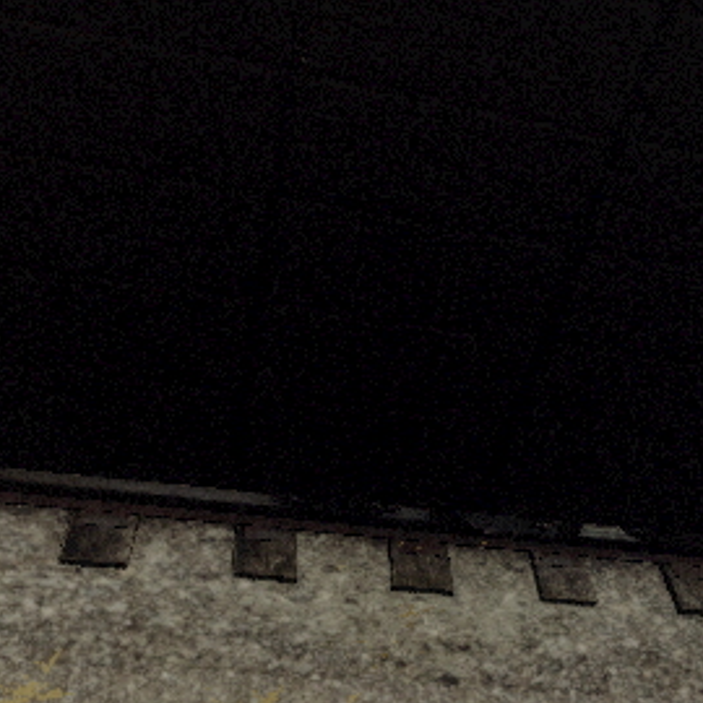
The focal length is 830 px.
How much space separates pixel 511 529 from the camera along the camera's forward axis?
536 centimetres

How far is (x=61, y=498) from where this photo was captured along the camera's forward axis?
5467mm

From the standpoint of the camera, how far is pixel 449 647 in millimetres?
5234

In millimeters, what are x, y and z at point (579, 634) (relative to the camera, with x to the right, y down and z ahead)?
(1532, 1882, 5456)

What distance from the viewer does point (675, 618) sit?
5.70m

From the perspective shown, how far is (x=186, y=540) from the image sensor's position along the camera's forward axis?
5.48 m

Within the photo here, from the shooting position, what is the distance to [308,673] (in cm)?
501

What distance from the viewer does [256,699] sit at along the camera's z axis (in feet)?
15.9

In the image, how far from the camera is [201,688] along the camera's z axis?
4.83 m

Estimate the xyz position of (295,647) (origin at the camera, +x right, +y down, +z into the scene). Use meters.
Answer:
(-0.32, 1.79, 5.07)

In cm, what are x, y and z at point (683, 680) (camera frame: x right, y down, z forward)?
(222, 219, 540)

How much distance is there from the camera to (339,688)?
16.3 ft

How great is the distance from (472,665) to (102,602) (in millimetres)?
2281
